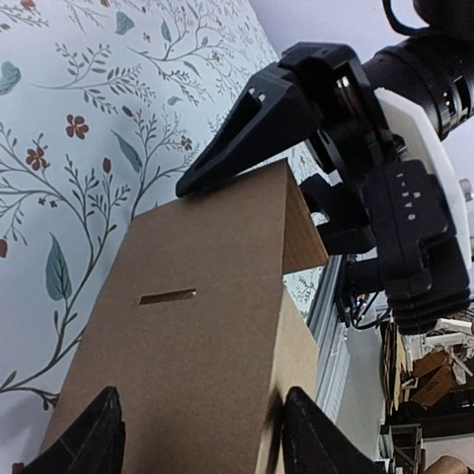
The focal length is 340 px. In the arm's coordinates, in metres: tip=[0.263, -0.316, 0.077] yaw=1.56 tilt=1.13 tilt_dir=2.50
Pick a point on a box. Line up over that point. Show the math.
Box: at (202, 343)
Spot straight below the gripper: (202, 405)
Offset right in the image ~ 0.008 m
Offset up in the image ~ 0.021 m
Image right, in the arm's axes = (cos(yaw), sin(yaw)) = (cos(1.56), sin(1.56)) = (0.011, 1.000)
Image up, in the arm's axes = (-sin(yaw), cos(yaw)) = (-1.000, 0.011)
Move = offset right * image right + offset up * image up = 0.008 * (0.011, 1.000) + 0.021 * (-1.000, 0.011) = (-0.021, 0.008) m
Goal = tip + move = (0.263, -0.316) + (-0.021, 0.008) = (0.242, -0.308) m
Distance to move = sqrt((-0.021)**2 + 0.008**2) = 0.022 m
Already lined up (within 0.02 m)? 0.022 >= 0.02, so no
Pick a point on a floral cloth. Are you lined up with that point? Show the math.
Floral cloth: at (47, 120)
Spot straight below the gripper: (202, 405)
Offset right in the image ~ -0.035 m
Offset up in the image ~ 0.131 m
Image right, in the arm's axes = (cos(yaw), sin(yaw)) = (cos(1.56), sin(1.56)) = (0.011, 1.000)
Image up, in the arm's axes = (-sin(yaw), cos(yaw)) = (-1.000, 0.011)
Move = offset right * image right + offset up * image up = -0.035 * (0.011, 1.000) + 0.131 * (-1.000, 0.011) = (-0.131, -0.034) m
Goal = tip + move = (0.263, -0.316) + (-0.131, -0.034) = (0.132, -0.350) m
Distance to move = sqrt((-0.131)**2 + (-0.034)**2) = 0.135 m
Lined up (within 0.02 m)? 0.135 >= 0.02, so no
